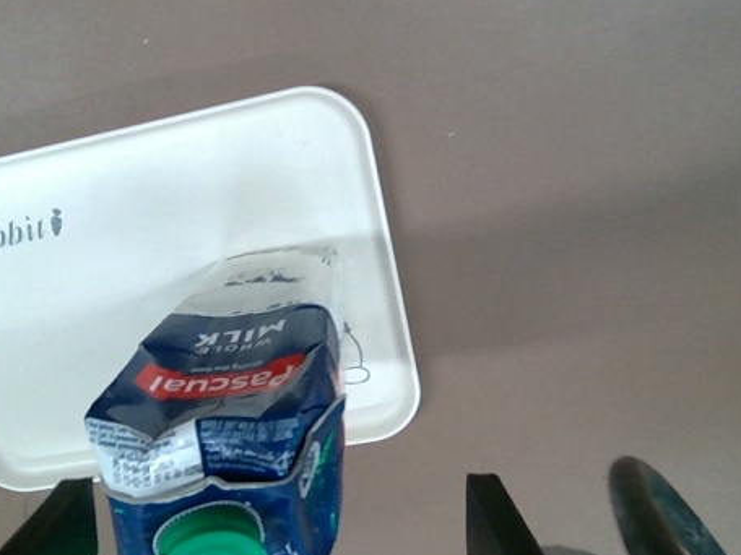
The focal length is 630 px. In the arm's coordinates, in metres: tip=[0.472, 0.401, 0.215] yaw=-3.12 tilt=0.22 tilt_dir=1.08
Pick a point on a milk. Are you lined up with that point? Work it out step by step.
Milk: pixel (229, 419)
Where the gripper would land: (281, 485)
Gap right in the image ≈ -0.015 m
Gap up in the image ≈ 0.013 m
Image right, in the arm's axes = (cos(yaw), sin(yaw)) = (cos(-3.12), sin(-3.12)) = (-1.000, -0.022)
Image up, in the arm's axes = (-sin(yaw), cos(yaw)) = (0.022, -1.000)
Move = gap right × image right + gap up × image up = -0.015 × (-1.000, -0.022) + 0.013 × (0.022, -1.000) = (0.015, -0.013) m
New position = tip + move = (0.472, 0.401) + (0.015, -0.013) = (0.487, 0.388) m
Distance to move = √(0.015² + (-0.013)²) = 0.01985 m
Lined up (within 0.02 m)? 0.01985 < 0.02, so yes
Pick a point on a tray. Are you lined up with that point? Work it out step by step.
Tray: pixel (44, 336)
Where the gripper would land: (281, 485)
Gap right in the image ≈ -0.188 m
Gap up in the image ≈ -0.060 m (measured in the arm's xy plane; from this camera angle, the point appears above the landing spot)
Image right, in the arm's axes = (cos(yaw), sin(yaw)) = (cos(-3.12), sin(-3.12)) = (-1.000, -0.022)
Image up, in the arm's axes = (-sin(yaw), cos(yaw)) = (0.022, -1.000)
Move = gap right × image right + gap up × image up = -0.188 × (-1.000, -0.022) + (-0.060) × (0.022, -1.000) = (0.187, 0.064) m
New position = tip + move = (0.472, 0.401) + (0.187, 0.064) = (0.659, 0.465) m
Distance to move = √(0.187² + 0.064²) = 0.198 m
Lined up (within 0.02 m)? 0.198 ≥ 0.02, so no
